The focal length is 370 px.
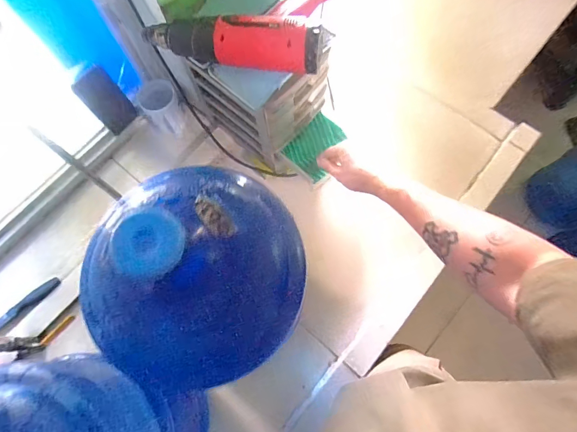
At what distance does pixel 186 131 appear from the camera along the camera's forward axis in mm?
875

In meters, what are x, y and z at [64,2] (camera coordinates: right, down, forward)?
(-0.381, -0.363, 0.632)

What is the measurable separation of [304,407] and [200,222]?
473 mm

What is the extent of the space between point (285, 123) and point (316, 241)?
29.3 centimetres

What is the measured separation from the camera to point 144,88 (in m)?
0.83

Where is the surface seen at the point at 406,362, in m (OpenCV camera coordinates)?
(0.202, 0.251, 0.636)

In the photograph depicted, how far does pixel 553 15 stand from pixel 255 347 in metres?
1.07

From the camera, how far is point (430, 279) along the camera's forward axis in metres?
0.72

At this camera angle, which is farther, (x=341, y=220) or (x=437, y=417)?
(x=341, y=220)

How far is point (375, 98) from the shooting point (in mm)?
899

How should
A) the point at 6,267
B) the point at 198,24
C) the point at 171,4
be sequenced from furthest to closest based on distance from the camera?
the point at 6,267, the point at 171,4, the point at 198,24

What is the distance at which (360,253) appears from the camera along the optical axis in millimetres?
787

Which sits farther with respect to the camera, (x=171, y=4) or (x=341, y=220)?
(x=341, y=220)

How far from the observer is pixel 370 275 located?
76.4 cm

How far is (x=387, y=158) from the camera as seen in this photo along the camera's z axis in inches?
35.08

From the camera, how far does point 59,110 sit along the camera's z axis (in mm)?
830

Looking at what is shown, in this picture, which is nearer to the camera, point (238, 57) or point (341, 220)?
point (238, 57)

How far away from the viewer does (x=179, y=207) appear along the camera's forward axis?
15.87 inches

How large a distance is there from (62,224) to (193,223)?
580 mm

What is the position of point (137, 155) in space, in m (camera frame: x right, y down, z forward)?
(-0.355, -0.142, 0.876)

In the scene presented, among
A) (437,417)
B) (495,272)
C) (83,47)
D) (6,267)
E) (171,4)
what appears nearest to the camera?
(437,417)

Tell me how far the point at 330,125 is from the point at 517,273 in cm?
48.3

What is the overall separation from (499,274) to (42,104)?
2.961 feet
